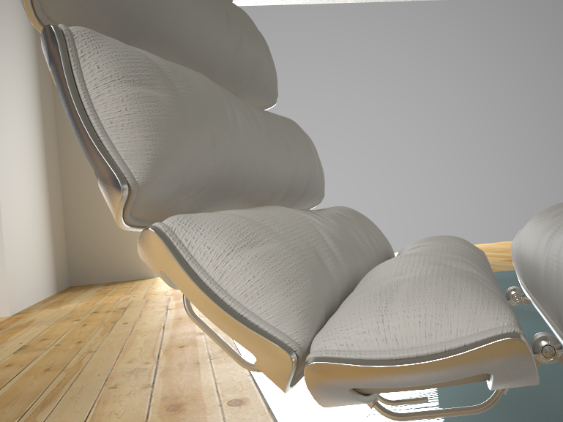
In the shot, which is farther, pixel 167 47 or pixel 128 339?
pixel 128 339

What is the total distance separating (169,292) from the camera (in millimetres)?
4279

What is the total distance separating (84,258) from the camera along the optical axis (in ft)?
19.0

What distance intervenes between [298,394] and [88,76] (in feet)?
3.76

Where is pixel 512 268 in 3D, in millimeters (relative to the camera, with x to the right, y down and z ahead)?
(1346, 333, 3761)

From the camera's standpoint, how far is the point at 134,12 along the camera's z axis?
20.8 inches

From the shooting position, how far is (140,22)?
0.55m

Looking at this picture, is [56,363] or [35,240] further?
[35,240]

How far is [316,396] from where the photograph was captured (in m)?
0.38

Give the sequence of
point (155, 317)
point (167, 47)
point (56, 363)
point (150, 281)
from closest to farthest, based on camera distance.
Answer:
point (167, 47)
point (56, 363)
point (155, 317)
point (150, 281)

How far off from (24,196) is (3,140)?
54 cm

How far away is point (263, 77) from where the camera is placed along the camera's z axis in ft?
2.77

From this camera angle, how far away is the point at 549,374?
1.40 metres

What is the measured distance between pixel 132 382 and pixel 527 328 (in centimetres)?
115

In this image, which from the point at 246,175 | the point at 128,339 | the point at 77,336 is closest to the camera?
the point at 246,175

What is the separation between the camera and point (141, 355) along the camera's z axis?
6.88 ft

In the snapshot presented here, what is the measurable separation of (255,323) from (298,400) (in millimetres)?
1065

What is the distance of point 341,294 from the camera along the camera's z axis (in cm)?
47

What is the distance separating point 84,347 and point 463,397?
153 centimetres

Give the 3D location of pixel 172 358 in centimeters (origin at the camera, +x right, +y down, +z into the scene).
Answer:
(-33, 45, 199)

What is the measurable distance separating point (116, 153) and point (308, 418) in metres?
0.97

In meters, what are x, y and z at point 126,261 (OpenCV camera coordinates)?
(-1.39, 0.45, 5.84)
